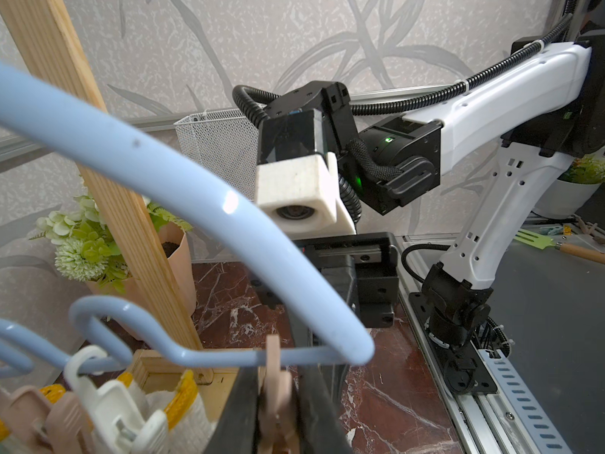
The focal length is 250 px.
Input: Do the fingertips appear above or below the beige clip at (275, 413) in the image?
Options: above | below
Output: above
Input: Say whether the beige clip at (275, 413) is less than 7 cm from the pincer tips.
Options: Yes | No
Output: Yes
